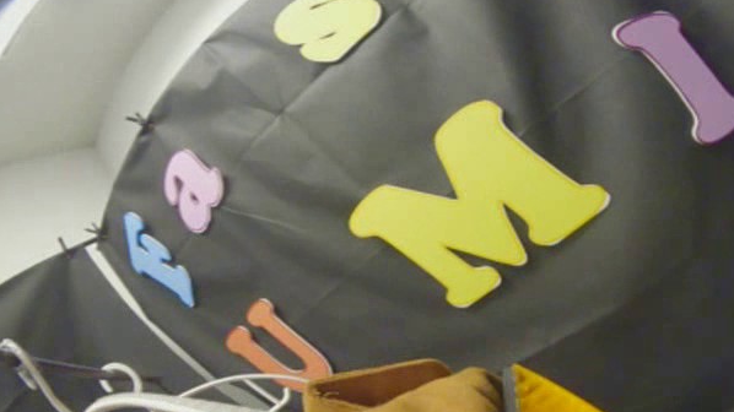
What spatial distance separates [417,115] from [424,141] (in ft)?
0.184

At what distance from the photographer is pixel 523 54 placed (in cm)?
62.2

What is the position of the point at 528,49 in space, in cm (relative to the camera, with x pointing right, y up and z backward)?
(25.5, 32.0, -61.7)

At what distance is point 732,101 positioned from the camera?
47.2 cm

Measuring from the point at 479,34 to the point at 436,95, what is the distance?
0.148 m

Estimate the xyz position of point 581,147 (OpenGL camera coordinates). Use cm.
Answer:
(35.4, 12.5, -61.4)

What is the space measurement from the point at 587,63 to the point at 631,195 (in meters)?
0.277

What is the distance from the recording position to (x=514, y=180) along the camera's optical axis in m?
0.672

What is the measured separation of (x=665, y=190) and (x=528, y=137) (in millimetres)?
268

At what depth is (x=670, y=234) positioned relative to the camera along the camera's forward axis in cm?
57.4

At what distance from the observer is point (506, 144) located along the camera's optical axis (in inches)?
26.16

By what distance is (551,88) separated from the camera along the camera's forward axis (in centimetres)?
61.7

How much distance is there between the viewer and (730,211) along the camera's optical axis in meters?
0.514

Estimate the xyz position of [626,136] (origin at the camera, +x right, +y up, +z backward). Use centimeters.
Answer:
(42.2, 15.2, -57.3)

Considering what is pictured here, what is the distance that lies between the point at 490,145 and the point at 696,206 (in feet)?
1.311

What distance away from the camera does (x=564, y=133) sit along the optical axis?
2.041 ft

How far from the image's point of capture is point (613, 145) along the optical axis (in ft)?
1.924

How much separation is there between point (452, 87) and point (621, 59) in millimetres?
303
